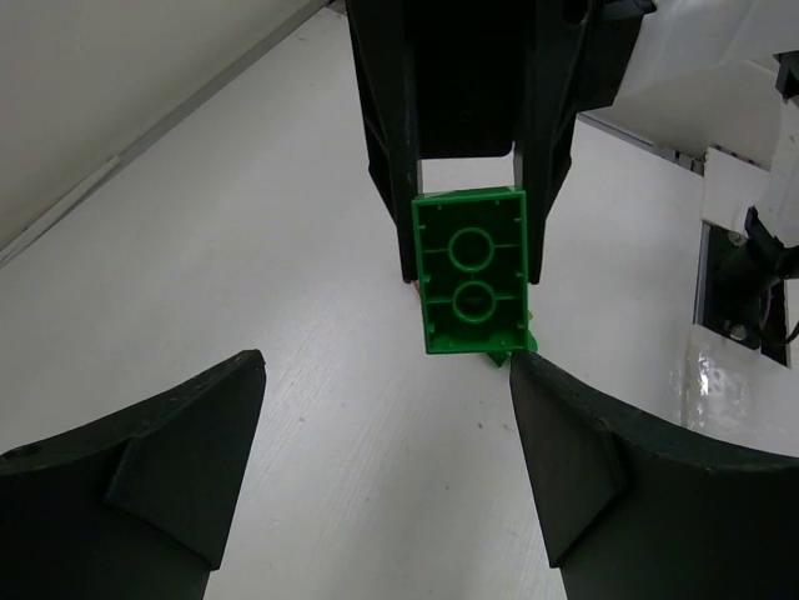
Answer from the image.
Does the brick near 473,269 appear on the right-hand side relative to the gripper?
Yes.
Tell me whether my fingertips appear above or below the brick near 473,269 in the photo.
Below.
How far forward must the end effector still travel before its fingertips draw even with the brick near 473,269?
0.016 metres.
